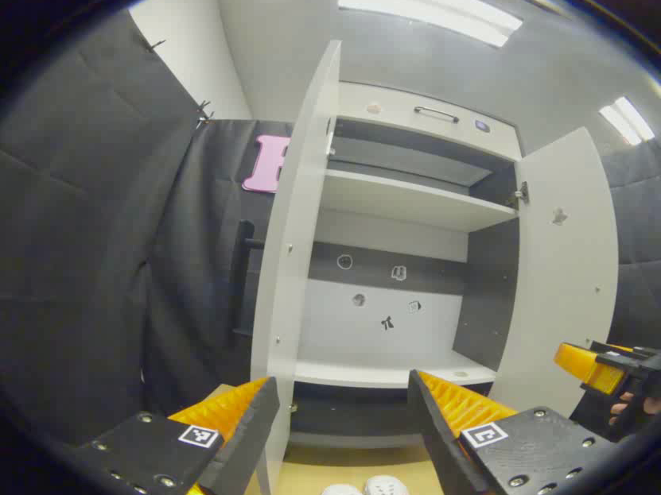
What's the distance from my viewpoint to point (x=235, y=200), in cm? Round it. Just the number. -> 80
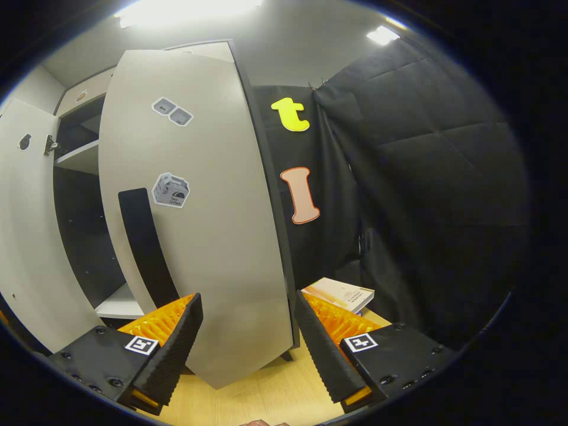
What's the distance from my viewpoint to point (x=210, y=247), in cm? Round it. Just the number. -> 26
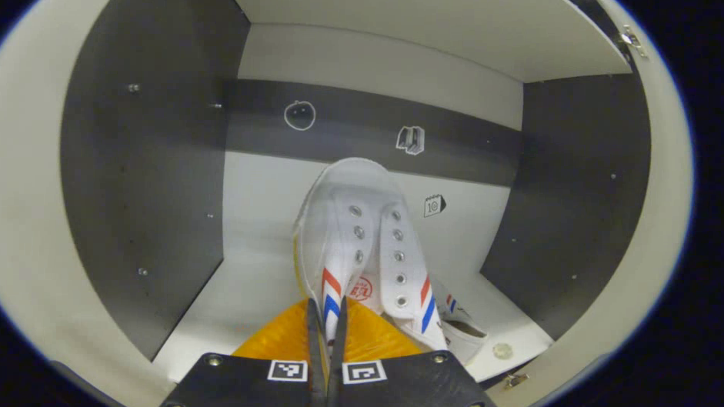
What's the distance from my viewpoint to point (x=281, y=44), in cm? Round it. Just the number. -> 20
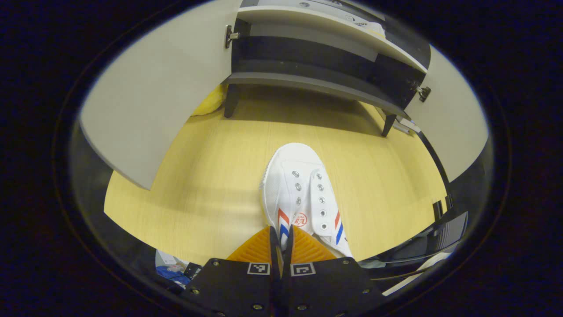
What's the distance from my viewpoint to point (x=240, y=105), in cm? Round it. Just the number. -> 32
